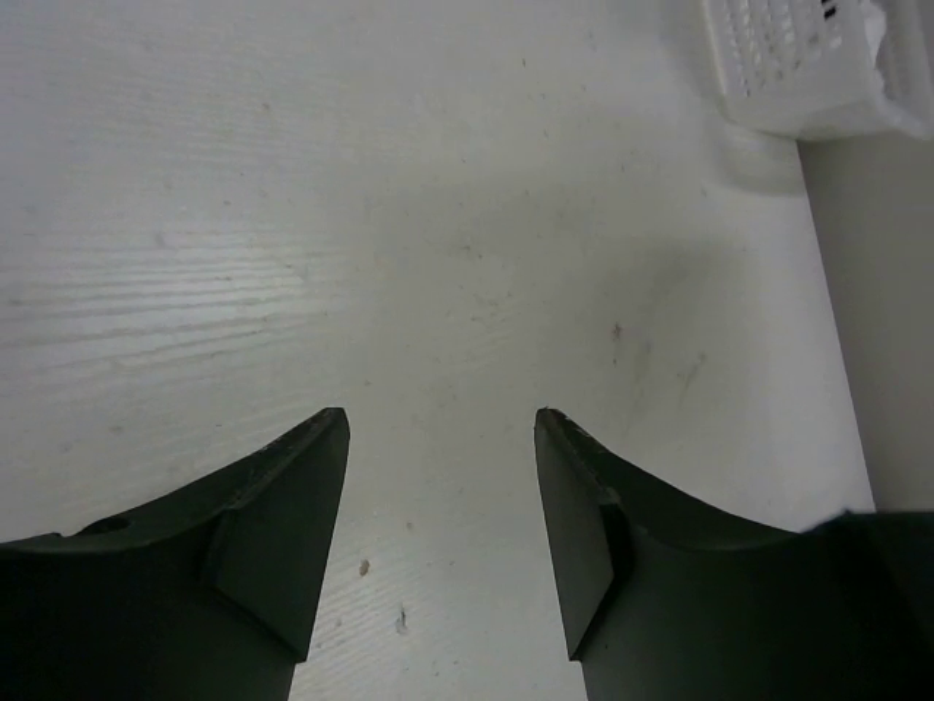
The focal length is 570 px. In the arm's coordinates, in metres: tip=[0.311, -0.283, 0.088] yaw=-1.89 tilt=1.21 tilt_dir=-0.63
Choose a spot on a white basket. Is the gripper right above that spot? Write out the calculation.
White basket: pixel (799, 76)
Where the gripper would land: (310, 439)
Error right in the image: about 0.337 m
Error up in the image: about 0.279 m
Image right, in the arm's axes = (cos(yaw), sin(yaw)) = (cos(-1.89), sin(-1.89)) = (-0.314, -0.949)
Image up, in the arm's axes = (-sin(yaw), cos(yaw)) = (0.949, -0.314)
Move = error right * image right + error up * image up = 0.337 * (-0.314, -0.949) + 0.279 * (0.949, -0.314) = (0.159, -0.407) m
Goal = tip + move = (0.311, -0.283) + (0.159, -0.407) = (0.470, -0.690) m
Distance to move = sqrt(0.159^2 + (-0.407)^2) = 0.437 m
Lined up (within 0.02 m)? 0.437 >= 0.02, so no
